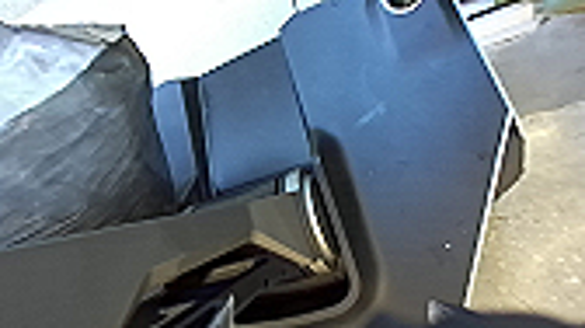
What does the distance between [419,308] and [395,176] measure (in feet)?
0.49

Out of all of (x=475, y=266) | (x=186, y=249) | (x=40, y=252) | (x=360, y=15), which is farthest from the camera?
(x=360, y=15)

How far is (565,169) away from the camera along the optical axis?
541 millimetres

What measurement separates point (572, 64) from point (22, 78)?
0.78m

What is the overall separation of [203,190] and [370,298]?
0.947 feet

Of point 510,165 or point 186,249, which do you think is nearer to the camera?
point 186,249

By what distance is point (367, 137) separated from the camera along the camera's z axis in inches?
15.82

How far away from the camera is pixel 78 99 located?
0.24 meters

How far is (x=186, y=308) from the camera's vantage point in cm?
21.9

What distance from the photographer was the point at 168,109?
1.808 feet

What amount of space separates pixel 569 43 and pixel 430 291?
21.41 inches

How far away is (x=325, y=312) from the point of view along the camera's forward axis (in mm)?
348

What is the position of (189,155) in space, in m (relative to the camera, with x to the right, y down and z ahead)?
(-0.166, -0.014, 0.514)

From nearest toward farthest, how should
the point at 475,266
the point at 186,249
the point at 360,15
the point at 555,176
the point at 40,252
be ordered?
the point at 40,252, the point at 186,249, the point at 475,266, the point at 360,15, the point at 555,176

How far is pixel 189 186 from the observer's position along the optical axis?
0.49 m

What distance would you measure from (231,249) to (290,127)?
27.4 centimetres

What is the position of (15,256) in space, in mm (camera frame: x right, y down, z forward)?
(-93, 31, 106)

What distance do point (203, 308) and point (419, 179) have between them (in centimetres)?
28.3

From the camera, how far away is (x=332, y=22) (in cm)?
45.3

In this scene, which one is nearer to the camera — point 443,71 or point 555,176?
point 443,71

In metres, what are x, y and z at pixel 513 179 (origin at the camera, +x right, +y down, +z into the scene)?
(0.280, 0.020, 0.395)

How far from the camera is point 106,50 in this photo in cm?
25.1

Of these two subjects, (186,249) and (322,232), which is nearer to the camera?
(186,249)
